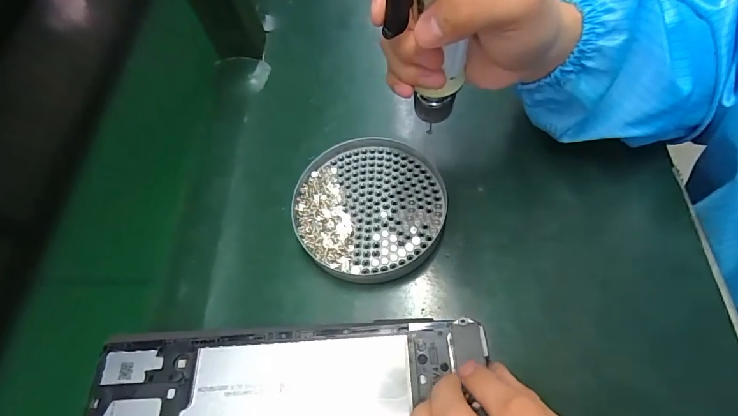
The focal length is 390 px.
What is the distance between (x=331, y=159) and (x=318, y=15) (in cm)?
22.0

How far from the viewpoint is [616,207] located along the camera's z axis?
0.952 ft

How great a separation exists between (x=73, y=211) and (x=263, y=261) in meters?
0.208

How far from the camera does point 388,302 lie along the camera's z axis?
0.901 ft

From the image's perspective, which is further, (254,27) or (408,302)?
(254,27)

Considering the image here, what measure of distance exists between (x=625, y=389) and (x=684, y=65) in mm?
205

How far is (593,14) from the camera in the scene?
0.723 feet

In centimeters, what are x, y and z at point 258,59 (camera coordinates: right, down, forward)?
(-11.5, -15.5, 40.8)

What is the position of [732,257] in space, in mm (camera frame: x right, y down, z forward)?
(234, 32, 253)

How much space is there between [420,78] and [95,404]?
27.2 centimetres

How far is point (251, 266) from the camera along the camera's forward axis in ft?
0.985

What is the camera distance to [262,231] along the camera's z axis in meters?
0.314

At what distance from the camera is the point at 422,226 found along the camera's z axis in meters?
0.287

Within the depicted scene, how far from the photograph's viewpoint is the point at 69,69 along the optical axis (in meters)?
1.052

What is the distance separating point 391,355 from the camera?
23.3cm

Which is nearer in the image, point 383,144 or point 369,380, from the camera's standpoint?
point 369,380

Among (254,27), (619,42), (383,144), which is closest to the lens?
(619,42)

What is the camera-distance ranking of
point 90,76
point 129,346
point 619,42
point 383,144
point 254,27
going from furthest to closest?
point 90,76 > point 254,27 > point 383,144 > point 129,346 > point 619,42

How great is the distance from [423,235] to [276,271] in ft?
0.374

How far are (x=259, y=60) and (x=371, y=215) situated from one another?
0.222 meters

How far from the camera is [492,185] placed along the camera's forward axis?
12.24 inches

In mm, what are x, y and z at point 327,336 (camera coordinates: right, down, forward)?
(-25, 80, 244)
